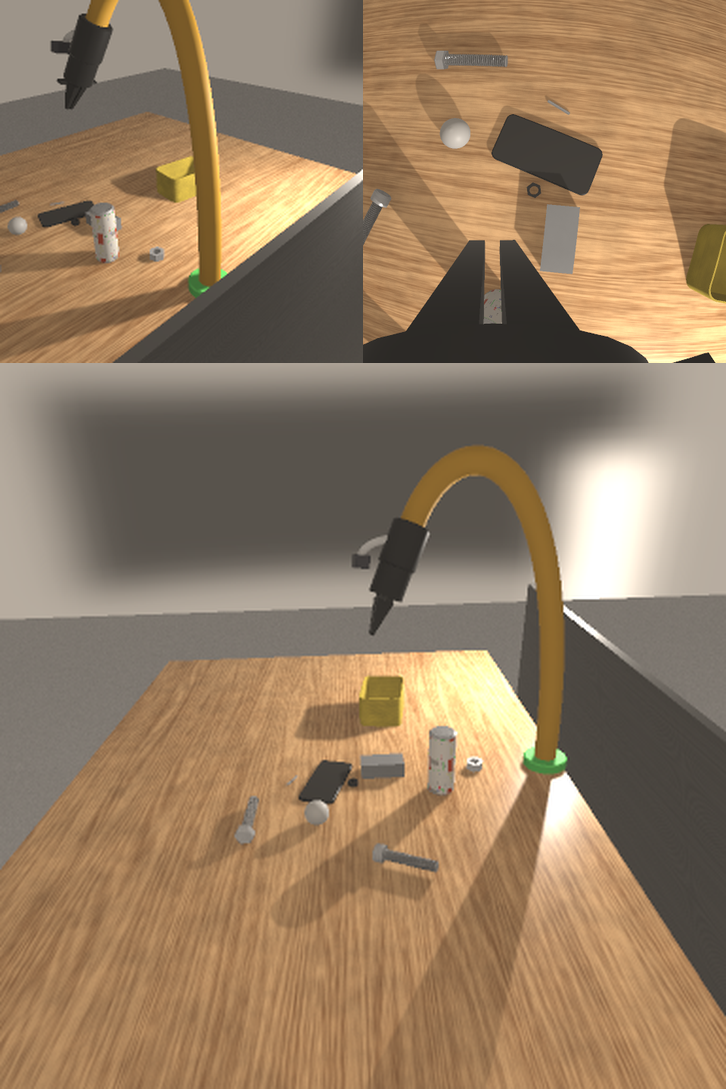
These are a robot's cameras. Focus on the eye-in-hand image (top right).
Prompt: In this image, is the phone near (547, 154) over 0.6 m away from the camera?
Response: No

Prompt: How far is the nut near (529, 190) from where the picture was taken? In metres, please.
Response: 0.426 m from the camera.

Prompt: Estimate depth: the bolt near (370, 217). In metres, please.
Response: I'd say 0.411 m.

